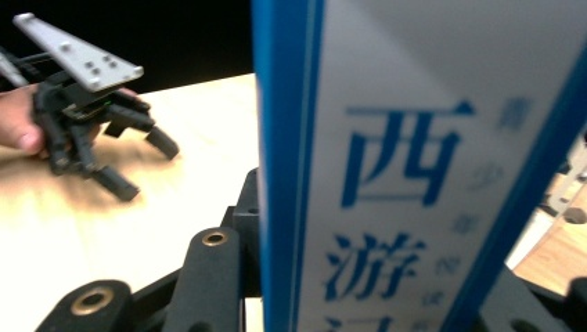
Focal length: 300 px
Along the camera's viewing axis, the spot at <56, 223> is 28 centimeters out.
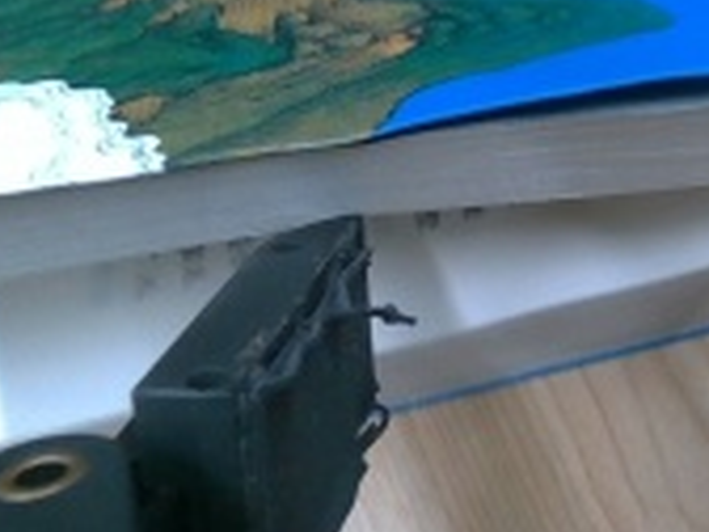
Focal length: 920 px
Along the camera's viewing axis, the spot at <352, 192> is 9 centimeters out.
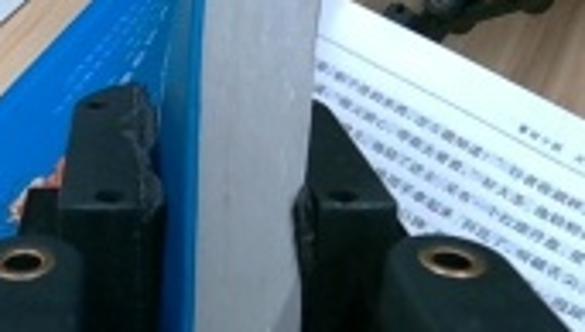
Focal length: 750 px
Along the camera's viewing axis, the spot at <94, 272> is 8 centimeters out.
